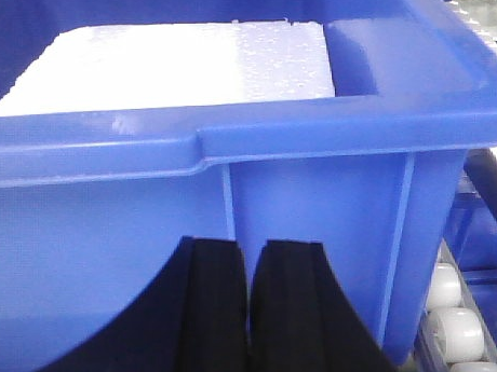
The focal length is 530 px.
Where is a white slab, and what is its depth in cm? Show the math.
Pixel: (173, 70)
Edges: (23, 72), (327, 56)
Size in pixels = sqrt((327 - 23)^2 + (72 - 56)^2) = 304 px
Actual size: about 24.5 cm
Depth = focal length * actual size / size in pixels = 530 * 24.5 / 304 = 42.7 cm
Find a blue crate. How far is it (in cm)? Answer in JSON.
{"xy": [173, 195], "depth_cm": 19.6}
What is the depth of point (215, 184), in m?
0.193
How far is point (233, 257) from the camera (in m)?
0.106
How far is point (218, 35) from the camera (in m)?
0.475
